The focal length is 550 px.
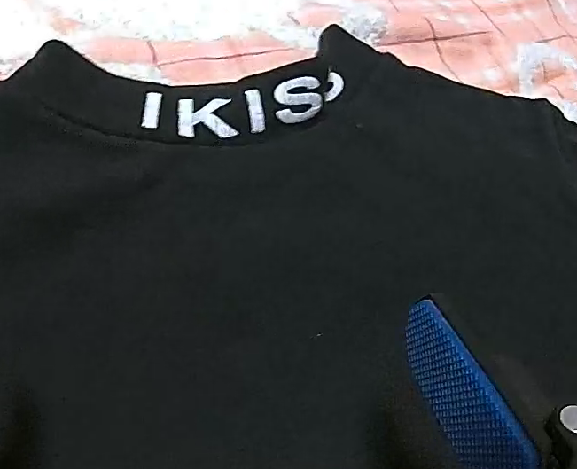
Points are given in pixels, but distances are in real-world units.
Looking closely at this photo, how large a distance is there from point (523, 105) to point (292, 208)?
0.156 meters

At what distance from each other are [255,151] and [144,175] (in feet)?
0.145

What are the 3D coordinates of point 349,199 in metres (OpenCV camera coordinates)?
(0.023, -0.013, 0.207)

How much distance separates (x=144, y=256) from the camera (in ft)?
0.559

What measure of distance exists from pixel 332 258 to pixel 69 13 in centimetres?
17.7

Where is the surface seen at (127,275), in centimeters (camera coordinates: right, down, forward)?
(-5.0, 1.3, 16.5)

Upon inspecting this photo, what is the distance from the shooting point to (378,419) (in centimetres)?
16.3

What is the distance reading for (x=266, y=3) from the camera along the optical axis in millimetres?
280

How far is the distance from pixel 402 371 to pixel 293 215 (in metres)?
0.067

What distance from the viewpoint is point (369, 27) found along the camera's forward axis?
0.283 m

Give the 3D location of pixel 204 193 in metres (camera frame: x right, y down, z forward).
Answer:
(-0.029, -0.014, 0.189)

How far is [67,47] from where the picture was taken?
193mm

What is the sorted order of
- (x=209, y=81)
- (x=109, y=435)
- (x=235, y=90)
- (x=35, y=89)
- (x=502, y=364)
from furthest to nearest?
(x=209, y=81), (x=235, y=90), (x=35, y=89), (x=109, y=435), (x=502, y=364)

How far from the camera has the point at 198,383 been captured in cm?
15.4

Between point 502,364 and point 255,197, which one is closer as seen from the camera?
point 502,364

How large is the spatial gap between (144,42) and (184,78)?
31mm

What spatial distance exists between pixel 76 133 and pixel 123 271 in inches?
2.17

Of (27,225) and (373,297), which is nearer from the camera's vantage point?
(27,225)

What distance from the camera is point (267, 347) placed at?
0.167 m

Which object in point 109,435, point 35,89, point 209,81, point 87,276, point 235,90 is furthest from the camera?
point 209,81

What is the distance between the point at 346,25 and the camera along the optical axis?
0.279 m

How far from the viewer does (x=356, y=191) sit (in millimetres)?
210

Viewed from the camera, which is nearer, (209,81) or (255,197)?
(255,197)
